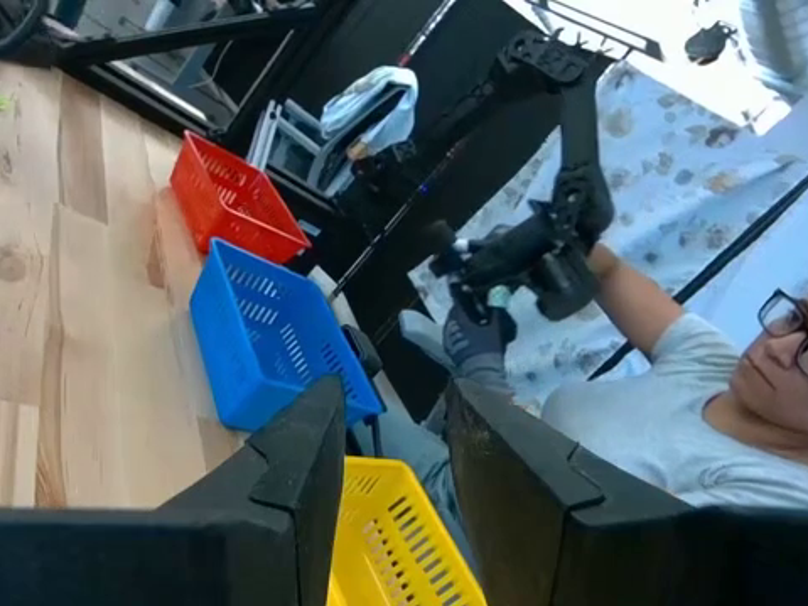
Does the blue basket at 267,328 appear on the left or right relative to the tool tip? Answer in JSON.
Answer: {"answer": "left"}
Tell me how much farther the gripper must advance to line up with the red basket at 263,233. Report lengths in metres. Round it. Answer in JSON.
Answer: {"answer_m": 0.43}
How far past the fingertips, in the pointing direction, is the blue basket at 267,328 (metres)? Round it. Answer in JSON.
Answer: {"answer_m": 0.36}
